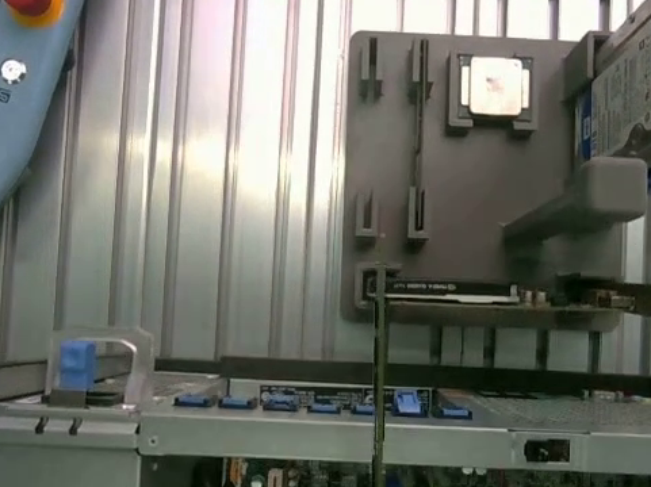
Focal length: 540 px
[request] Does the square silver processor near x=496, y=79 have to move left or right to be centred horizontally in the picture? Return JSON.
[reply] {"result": "left"}
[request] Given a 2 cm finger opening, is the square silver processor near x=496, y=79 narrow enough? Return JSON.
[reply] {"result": false}
